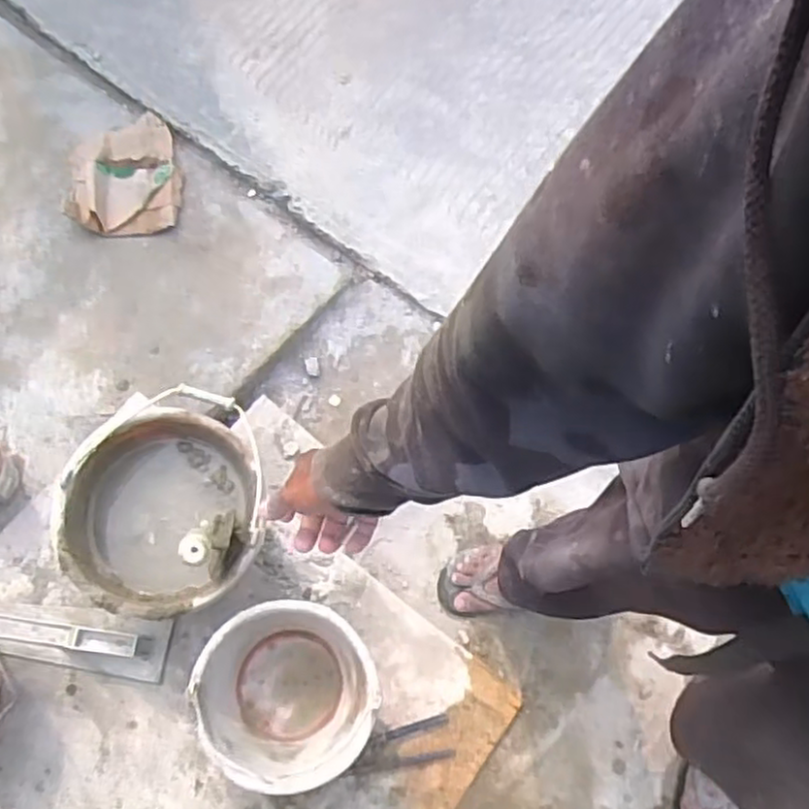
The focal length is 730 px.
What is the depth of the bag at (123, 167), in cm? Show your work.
Edge pixels: (145, 113), (145, 236)
Physical size ~ 23.1 cm
Size in the image = 236 - 113 = 123 px
Distance from the camera = focal length * physical size / size in the image = 730 * 23.1 / 123 = 137.1 cm
